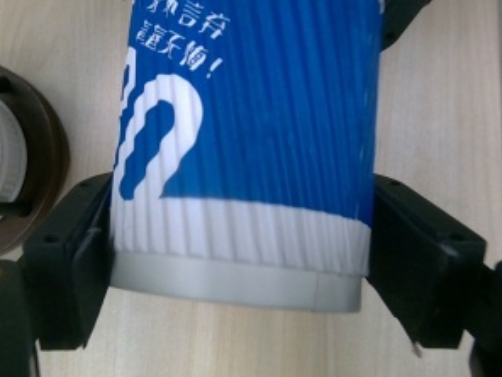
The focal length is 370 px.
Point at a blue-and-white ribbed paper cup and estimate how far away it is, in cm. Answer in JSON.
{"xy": [241, 211], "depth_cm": 6.2}
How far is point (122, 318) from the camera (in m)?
0.184
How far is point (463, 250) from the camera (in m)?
0.063
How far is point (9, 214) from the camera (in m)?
0.166
